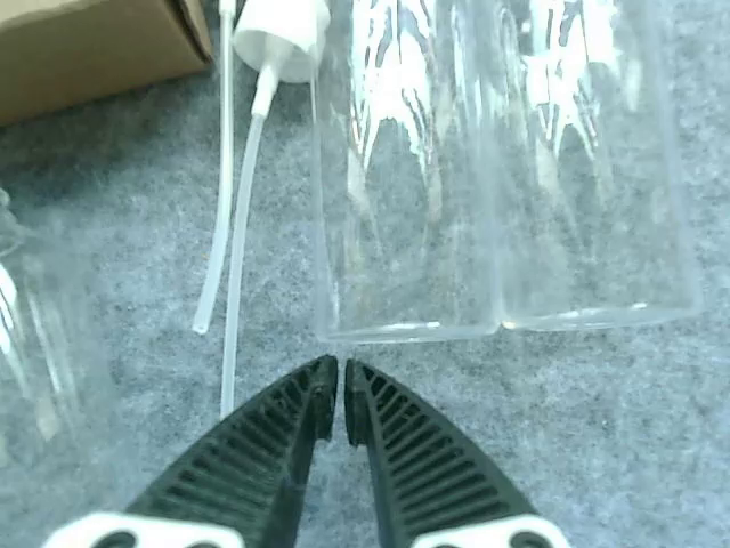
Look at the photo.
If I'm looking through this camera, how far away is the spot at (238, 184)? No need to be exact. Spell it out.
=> Fifteen centimetres.
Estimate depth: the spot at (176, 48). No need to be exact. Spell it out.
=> Fourteen centimetres.
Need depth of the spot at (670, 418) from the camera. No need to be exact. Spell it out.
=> Thirteen centimetres.
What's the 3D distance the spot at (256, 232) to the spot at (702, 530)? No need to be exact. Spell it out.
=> Fourteen centimetres.
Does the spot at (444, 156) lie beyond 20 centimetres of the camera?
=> No.
